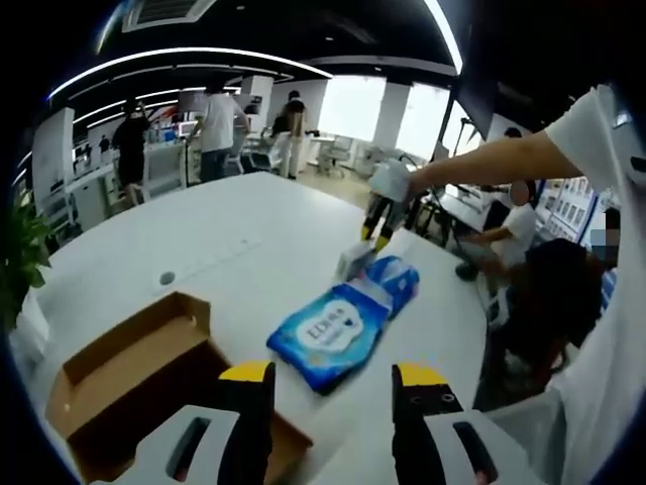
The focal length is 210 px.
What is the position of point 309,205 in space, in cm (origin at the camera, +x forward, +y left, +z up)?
(75.9, 8.9, 20.5)

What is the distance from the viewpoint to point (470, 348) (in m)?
0.35

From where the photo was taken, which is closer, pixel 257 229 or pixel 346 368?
pixel 346 368

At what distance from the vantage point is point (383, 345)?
339mm

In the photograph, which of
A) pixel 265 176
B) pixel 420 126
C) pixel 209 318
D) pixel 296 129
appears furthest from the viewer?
pixel 420 126

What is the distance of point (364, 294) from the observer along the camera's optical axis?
371mm

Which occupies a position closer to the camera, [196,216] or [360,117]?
[196,216]

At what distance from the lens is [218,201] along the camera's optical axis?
2.244ft

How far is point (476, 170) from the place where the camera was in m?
0.29

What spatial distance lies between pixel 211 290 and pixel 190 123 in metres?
3.13

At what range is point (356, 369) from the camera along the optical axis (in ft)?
0.97

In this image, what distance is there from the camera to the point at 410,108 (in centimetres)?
344.9

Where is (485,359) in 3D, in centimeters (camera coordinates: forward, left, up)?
(33.1, -31.9, -20.5)

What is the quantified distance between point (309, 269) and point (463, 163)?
1.267 feet

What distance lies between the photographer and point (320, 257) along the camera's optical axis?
0.52 metres

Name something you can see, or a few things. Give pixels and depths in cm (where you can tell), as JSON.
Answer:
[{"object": "plant", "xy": [20, 253]}, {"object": "seated person", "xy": [515, 232]}, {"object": "blue-and-white soft wipes pack", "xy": [328, 333], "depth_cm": 29.6}, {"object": "round grommet", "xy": [167, 277], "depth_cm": 35.5}, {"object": "long white carton", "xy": [353, 261], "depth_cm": 42.3}, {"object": "open brown cardboard shoe box", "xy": [131, 374]}]

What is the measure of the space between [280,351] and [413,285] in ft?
0.97

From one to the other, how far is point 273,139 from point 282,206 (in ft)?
8.08
